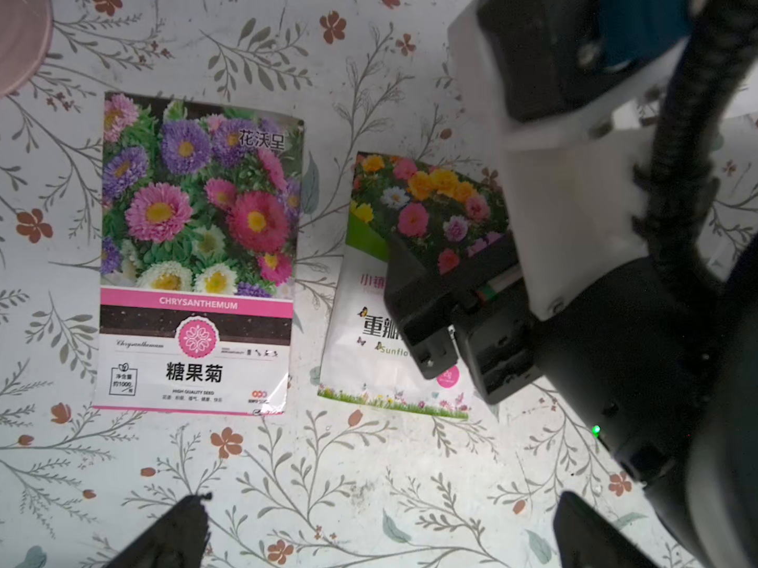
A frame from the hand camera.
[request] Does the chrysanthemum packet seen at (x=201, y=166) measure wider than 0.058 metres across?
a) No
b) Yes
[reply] b)
